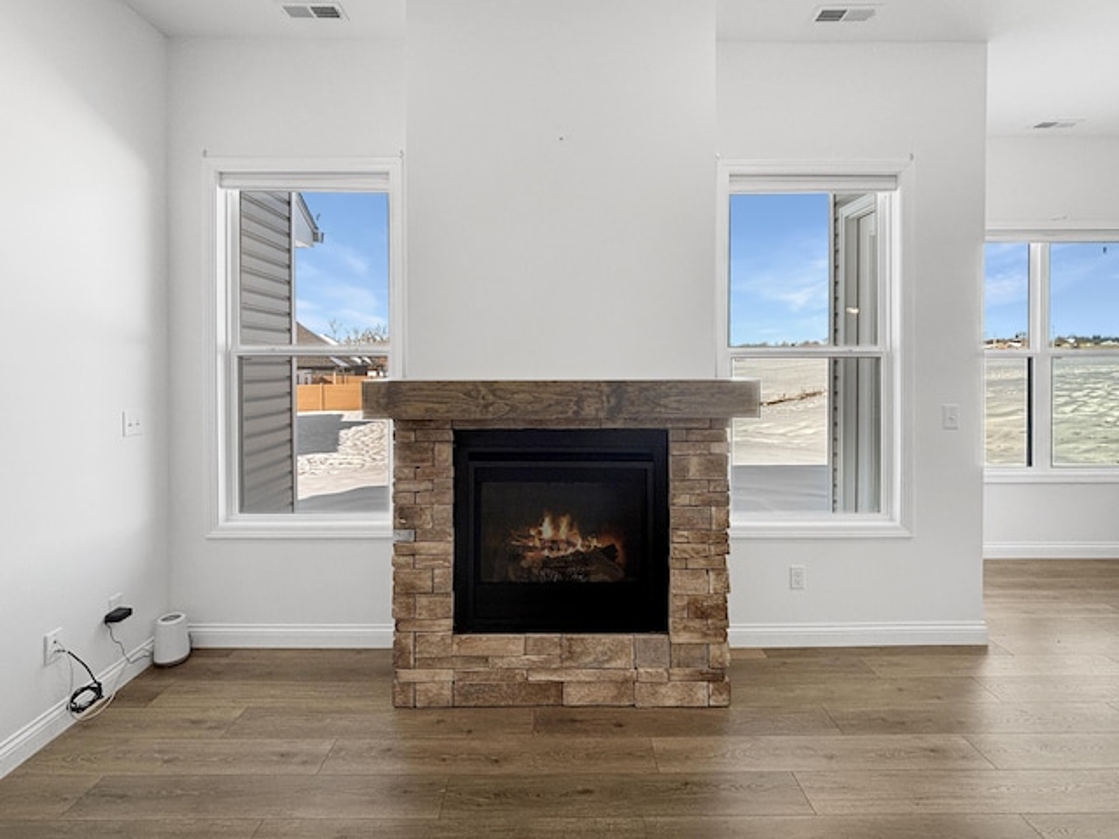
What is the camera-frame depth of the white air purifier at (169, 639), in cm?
351.4
